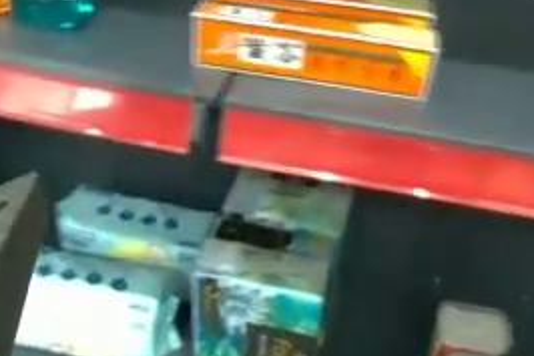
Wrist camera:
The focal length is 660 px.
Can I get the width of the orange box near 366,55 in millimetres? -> Best guess: 52 mm.
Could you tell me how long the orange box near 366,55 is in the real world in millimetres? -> 187 mm.
